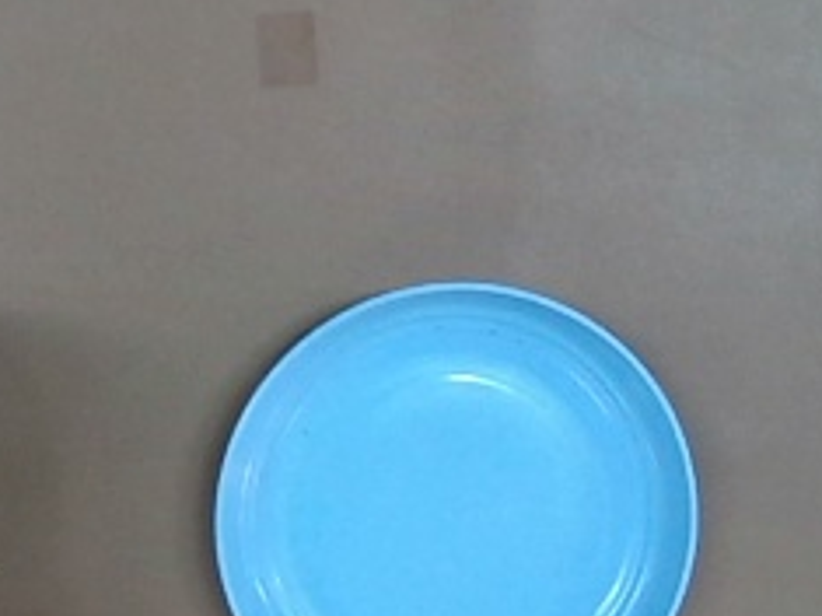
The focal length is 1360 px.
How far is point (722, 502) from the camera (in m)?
0.581
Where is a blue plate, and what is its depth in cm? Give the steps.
Position in the image: (459, 488)
Endpoints: (218, 519), (694, 519)
Apparent span = 694 − 218 = 476 px
Real span ≈ 19.8 cm
Depth = focal length × real span / apparent span = 1360 × 19.8 / 476 = 56.6 cm
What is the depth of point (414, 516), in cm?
57.2
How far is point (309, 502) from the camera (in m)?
0.569
